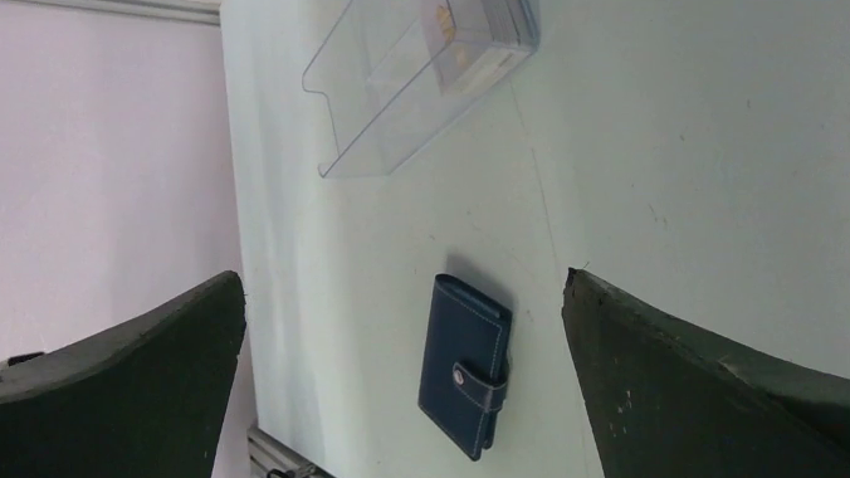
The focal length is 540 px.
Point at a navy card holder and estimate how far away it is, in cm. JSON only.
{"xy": [469, 326], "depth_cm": 35.6}
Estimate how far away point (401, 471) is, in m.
0.474
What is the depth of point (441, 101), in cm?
39.5
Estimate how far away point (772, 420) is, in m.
0.064
